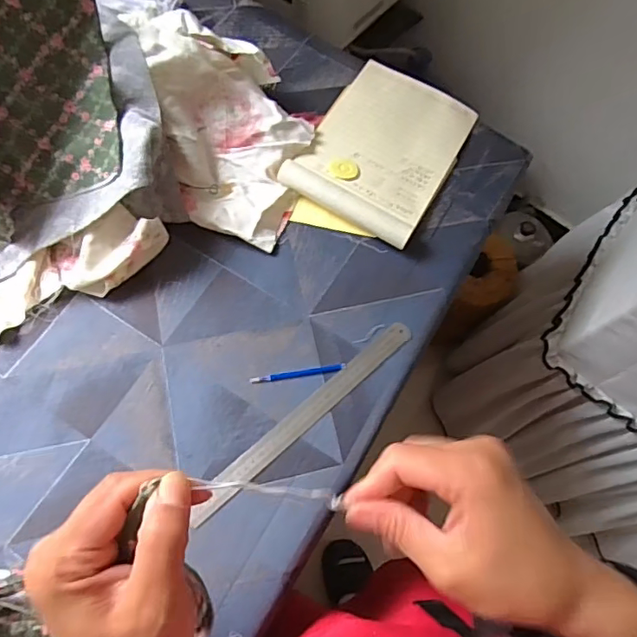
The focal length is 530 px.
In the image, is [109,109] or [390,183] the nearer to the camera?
[109,109]

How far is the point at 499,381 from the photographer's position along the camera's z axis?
1.124 meters

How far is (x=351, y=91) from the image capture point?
760 mm

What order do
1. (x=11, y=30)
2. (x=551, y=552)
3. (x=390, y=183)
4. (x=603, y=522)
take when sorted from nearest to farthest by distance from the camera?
(x=551, y=552) < (x=11, y=30) < (x=390, y=183) < (x=603, y=522)

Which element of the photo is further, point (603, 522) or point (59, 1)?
point (603, 522)

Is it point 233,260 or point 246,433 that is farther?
point 233,260

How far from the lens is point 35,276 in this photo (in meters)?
0.607

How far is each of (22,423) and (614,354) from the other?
31.70 inches

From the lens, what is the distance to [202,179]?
674mm

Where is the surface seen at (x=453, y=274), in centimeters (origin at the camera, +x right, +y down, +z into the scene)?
(17.3, -5.6, 67.8)

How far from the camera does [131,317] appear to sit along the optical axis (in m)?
0.620

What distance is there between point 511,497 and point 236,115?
596 mm

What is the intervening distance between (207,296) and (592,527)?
1048 mm

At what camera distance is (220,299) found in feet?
2.102

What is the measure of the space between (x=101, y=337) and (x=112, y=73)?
30.8cm

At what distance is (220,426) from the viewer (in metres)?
0.585

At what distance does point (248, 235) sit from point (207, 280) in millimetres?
76

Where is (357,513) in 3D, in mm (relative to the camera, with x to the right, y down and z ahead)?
(20, 104, 280)

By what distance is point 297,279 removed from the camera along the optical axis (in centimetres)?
66.1

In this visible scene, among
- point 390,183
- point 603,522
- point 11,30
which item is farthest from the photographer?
point 603,522

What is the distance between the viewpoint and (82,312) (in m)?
0.619

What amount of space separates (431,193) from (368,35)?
2.306ft

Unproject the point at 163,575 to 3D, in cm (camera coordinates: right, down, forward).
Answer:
(-6.4, 10.7, 21.9)
